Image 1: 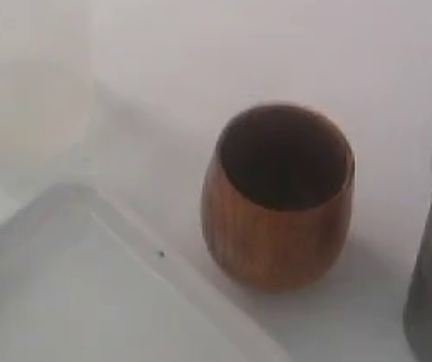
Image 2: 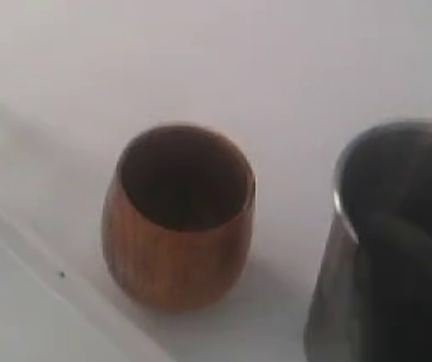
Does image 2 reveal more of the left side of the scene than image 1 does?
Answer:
No.
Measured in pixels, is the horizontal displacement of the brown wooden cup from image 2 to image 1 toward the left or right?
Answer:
Right.
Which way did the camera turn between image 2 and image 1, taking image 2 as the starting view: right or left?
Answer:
Left.
